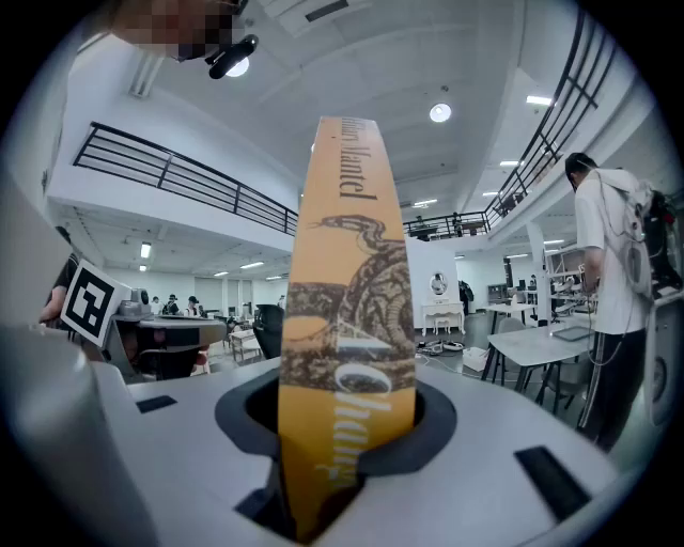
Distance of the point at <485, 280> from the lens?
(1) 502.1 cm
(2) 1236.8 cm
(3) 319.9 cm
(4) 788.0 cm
1

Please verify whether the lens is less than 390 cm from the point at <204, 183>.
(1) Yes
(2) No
1

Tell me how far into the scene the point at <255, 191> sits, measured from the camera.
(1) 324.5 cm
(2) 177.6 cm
1

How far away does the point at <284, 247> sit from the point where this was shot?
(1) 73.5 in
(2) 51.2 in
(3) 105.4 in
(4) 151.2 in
4

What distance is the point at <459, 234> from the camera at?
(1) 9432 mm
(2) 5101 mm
2

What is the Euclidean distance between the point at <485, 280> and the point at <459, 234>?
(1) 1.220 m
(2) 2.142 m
2

